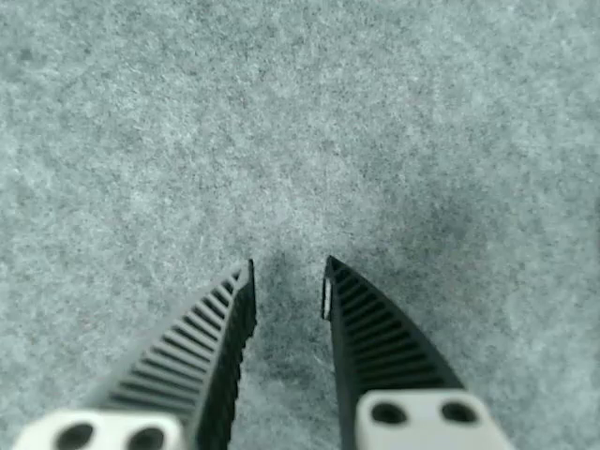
the surface at (x=357, y=380) depth from viewpoint: 8.8 centimetres
closer to camera (the surface at (x=135, y=363) vs the surface at (x=489, y=113)): the surface at (x=135, y=363)
point-to-point distance the surface at (x=298, y=159)–the surface at (x=250, y=244): 3.2 centimetres
